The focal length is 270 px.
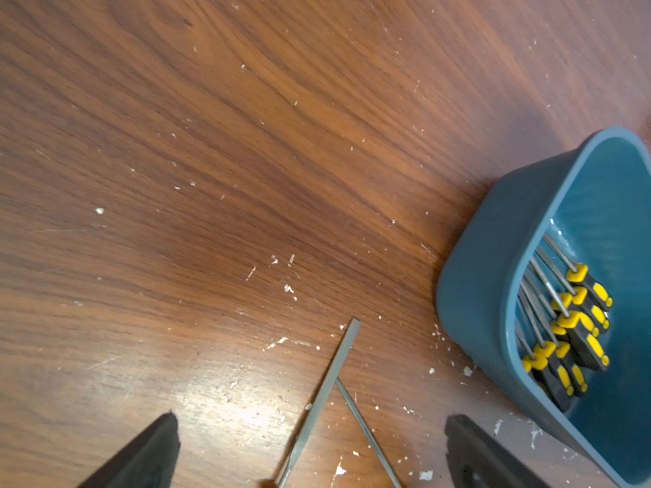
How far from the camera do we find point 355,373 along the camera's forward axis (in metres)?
0.190

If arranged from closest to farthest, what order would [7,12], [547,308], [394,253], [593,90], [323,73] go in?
[7,12] → [323,73] → [394,253] → [547,308] → [593,90]

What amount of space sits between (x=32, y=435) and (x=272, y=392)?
4.65 inches

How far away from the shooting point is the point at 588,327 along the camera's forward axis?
269 mm

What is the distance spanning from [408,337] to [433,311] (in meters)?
0.029

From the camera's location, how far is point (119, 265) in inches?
5.22

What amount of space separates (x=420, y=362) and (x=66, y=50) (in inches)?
10.74

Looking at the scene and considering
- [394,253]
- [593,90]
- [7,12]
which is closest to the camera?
[7,12]

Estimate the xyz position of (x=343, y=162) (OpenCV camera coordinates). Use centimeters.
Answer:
(1.1, -4.9, 18.5)

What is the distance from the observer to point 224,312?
0.154 metres

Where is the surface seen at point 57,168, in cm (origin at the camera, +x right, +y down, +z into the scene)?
(-12.6, -3.3, 12.3)

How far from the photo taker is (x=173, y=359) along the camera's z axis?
5.61 inches

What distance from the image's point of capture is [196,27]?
148mm

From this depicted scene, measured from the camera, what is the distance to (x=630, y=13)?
12.37 inches

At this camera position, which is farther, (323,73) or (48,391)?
(323,73)

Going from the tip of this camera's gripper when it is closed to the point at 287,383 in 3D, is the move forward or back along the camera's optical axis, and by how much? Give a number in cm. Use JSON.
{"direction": "forward", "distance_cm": 7.8}

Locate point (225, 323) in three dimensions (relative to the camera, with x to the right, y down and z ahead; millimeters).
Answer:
(-59, 44, 154)

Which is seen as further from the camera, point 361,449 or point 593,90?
point 593,90

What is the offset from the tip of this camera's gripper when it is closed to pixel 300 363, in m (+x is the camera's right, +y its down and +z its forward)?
(-0.011, 0.016, 0.082)

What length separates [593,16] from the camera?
29.0 centimetres

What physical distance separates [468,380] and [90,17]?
32.9 cm

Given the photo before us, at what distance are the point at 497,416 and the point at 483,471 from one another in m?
0.240

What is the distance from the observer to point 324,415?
7.09 inches

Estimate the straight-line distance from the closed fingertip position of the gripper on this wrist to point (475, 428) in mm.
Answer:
51

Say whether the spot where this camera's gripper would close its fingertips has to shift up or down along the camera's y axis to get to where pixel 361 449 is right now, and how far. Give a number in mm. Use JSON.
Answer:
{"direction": "down", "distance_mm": 83}

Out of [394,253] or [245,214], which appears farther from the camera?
[394,253]

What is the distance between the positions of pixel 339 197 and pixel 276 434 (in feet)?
0.487
